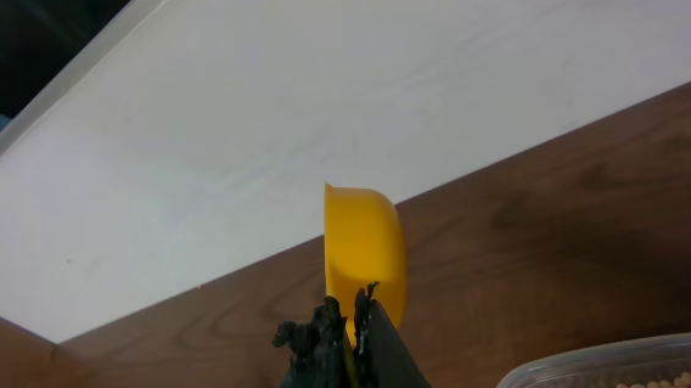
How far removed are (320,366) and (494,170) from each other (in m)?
0.457

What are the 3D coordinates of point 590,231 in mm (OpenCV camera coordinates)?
(224, 34, 361)

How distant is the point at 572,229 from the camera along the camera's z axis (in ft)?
1.227

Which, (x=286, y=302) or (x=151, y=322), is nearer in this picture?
(x=286, y=302)

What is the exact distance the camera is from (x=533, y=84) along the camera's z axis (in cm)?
42.7

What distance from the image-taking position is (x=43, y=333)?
0.886 metres

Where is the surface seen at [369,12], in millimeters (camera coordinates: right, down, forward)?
(23, -180, 392)

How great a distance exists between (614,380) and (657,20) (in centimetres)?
34.0

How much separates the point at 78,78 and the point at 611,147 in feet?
1.995

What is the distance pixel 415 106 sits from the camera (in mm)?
452

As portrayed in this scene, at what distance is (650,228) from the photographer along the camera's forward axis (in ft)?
1.096

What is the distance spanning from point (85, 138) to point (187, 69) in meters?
0.195

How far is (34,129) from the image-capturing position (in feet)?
1.707

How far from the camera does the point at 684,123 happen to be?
383mm

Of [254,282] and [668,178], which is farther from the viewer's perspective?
[254,282]

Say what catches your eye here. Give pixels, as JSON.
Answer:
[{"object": "yellow scoop", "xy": [366, 253]}]

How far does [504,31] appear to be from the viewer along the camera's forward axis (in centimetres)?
39.4

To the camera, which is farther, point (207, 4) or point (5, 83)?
point (5, 83)
